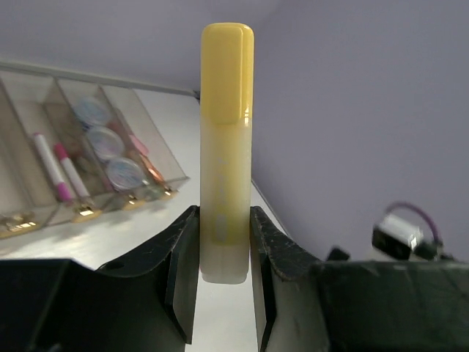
Operator: Longest visible extent of the yellow marker @ (227,58) in centimetres? Roughly is fine.
Robot: About 12 cm
Operator: Quick check: width of the yellow marker @ (227,58) in centimetres? Roughly is fine.
Robot: About 2 cm
